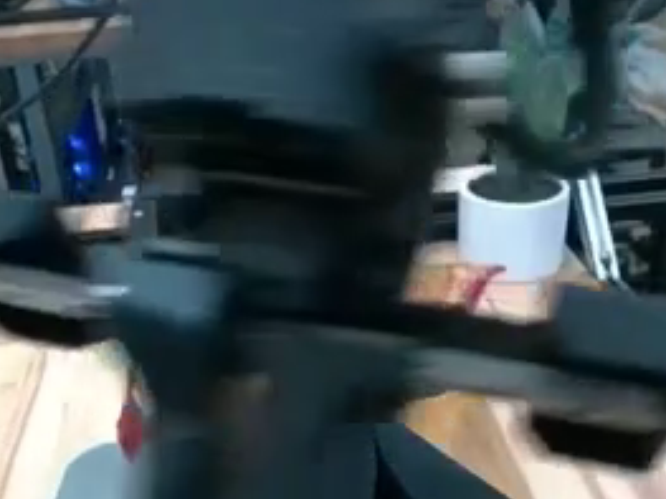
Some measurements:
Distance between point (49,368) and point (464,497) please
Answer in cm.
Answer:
65.0
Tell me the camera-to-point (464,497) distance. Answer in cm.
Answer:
8.0
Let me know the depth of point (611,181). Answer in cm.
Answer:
90.8
